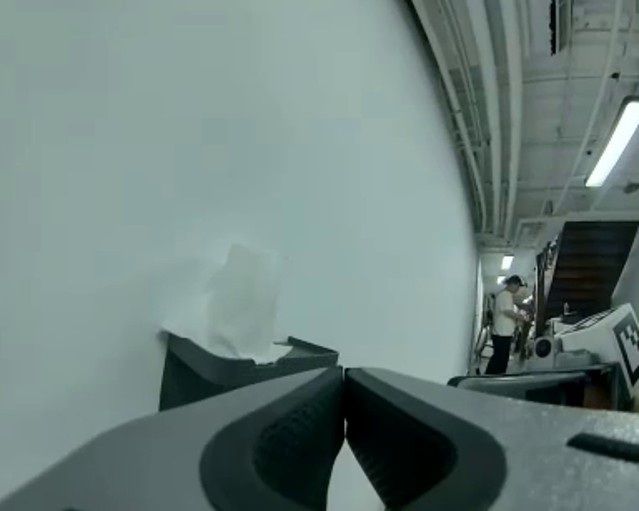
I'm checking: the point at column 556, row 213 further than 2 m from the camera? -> yes
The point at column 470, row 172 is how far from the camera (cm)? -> The point at column 470, row 172 sits about 224.0 cm away.
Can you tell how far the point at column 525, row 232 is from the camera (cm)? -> About 329.2 cm.
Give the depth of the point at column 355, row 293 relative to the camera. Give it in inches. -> Roughly 19.9 in.
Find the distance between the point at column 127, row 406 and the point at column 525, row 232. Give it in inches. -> They're about 184.3 in apart.
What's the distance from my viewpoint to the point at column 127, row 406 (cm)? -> It's roughly 18.0 cm from the lens.
